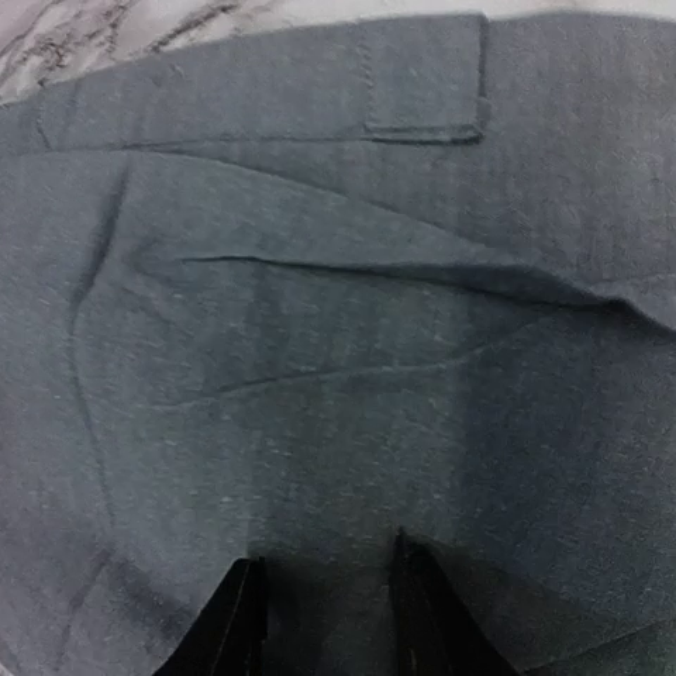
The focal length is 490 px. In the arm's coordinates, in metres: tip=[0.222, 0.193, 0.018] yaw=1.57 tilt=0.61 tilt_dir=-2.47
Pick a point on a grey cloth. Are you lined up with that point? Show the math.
Grey cloth: pixel (286, 296)
Spot straight below the gripper: (326, 579)
Error right in the image: about -0.009 m
Error up in the image: about 0.060 m
Image right, in the arm's axes = (cos(yaw), sin(yaw)) = (cos(1.57), sin(1.57)) = (0.001, 1.000)
Image up, in the arm's axes = (-sin(yaw), cos(yaw)) = (-1.000, 0.001)
Move = error right * image right + error up * image up = -0.009 * (0.001, 1.000) + 0.060 * (-1.000, 0.001) = (-0.060, -0.009) m
Target = tip + move = (0.222, 0.193) + (-0.060, -0.009) = (0.162, 0.184) m
Length of the move = sqrt((-0.060)^2 + (-0.009)^2) = 0.061 m
Lined up (within 0.02 m)? 0.061 >= 0.02, so no
